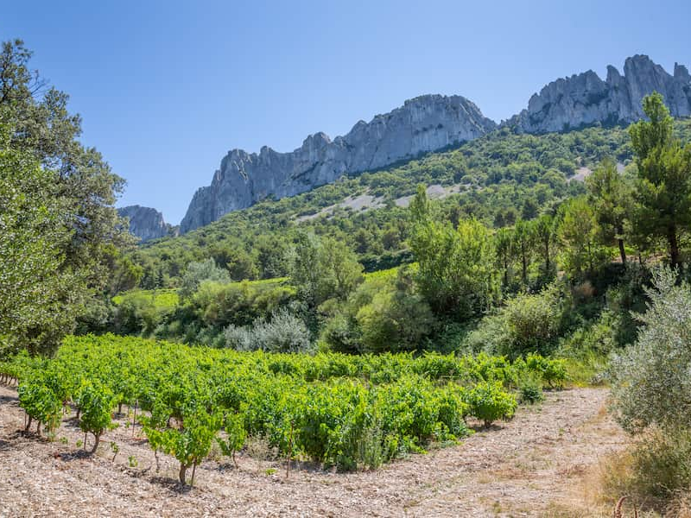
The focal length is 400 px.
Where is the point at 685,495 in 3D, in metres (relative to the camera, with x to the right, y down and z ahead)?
(3.93, 2.74, 4.66)

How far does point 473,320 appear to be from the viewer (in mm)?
25894

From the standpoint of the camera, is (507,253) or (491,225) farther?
(491,225)

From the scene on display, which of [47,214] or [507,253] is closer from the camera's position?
[47,214]

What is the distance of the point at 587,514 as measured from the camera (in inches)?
186

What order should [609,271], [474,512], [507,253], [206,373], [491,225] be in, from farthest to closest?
[491,225] → [507,253] → [609,271] → [206,373] → [474,512]

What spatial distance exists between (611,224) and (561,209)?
9.39 metres

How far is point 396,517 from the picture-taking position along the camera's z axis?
535 centimetres

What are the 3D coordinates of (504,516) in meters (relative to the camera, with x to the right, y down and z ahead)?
(2.00, 3.24, 5.01)

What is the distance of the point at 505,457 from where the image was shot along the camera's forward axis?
7584 millimetres

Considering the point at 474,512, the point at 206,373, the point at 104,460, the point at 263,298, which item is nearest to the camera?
the point at 474,512

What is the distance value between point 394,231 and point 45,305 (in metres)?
71.0

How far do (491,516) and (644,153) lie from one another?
25.6 meters

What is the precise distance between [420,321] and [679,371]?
1836 cm

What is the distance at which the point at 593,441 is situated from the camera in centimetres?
814

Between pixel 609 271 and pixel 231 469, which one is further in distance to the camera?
pixel 609 271

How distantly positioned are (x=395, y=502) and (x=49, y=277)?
33.2 feet

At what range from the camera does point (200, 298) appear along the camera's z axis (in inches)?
1722

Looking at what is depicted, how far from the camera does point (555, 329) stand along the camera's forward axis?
20.0 metres

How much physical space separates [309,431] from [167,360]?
47.6ft

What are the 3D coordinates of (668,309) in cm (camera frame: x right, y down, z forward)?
(515, 81, 644)

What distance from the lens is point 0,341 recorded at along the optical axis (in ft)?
24.2

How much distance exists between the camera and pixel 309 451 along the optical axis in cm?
784
